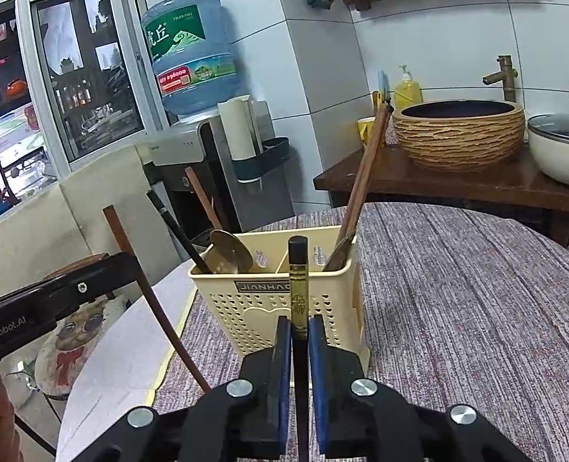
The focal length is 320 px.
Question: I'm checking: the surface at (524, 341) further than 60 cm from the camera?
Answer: nope

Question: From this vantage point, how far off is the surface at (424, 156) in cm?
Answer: 74.0

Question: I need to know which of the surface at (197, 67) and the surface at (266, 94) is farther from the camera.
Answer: surface at (266, 94)

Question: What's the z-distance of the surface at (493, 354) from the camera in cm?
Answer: 26.6

